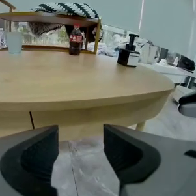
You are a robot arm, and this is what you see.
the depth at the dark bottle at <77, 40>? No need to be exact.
16 inches
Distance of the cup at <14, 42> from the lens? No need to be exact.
11 inches
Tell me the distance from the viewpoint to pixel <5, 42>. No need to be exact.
23 inches
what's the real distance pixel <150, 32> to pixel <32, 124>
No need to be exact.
67 inches
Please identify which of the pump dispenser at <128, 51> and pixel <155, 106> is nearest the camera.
Pixel <155, 106>
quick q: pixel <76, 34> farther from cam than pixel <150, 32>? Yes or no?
No
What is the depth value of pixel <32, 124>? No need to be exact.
6 inches
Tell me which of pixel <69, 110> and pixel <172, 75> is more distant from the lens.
Pixel <172, 75>
